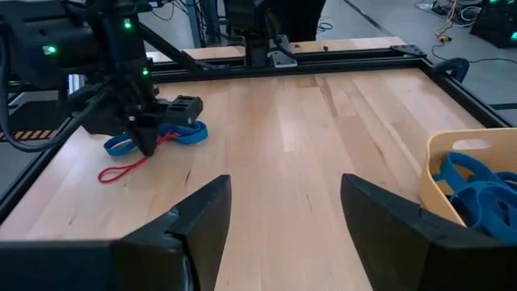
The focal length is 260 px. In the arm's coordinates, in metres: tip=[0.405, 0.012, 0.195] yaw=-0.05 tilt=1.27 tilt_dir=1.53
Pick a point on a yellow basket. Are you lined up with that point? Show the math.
Yellow basket: pixel (489, 145)
Where the gripper would land, going straight down: below the picture
Error right in the picture ≈ 0.261 m
Error up in the picture ≈ 0.170 m
Picture right, in the arm's axes = (cos(yaw), sin(yaw)) = (cos(-0.05), sin(-0.05)) = (0.999, -0.050)
Picture up, in the arm's axes = (-sin(yaw), cos(yaw)) = (0.050, 0.999)
Move = error right · picture right + error up · picture up = 0.261 · (0.999, -0.050) + 0.170 · (0.050, 0.999) = (0.269, 0.157) m
Target = tip + move = (0.405, 0.012) + (0.269, 0.157) = (0.674, 0.169) m
Length of the move = √(0.269² + 0.157²) = 0.311 m
Lined up (within 0.02 m)? 0.311 ≥ 0.02, so no
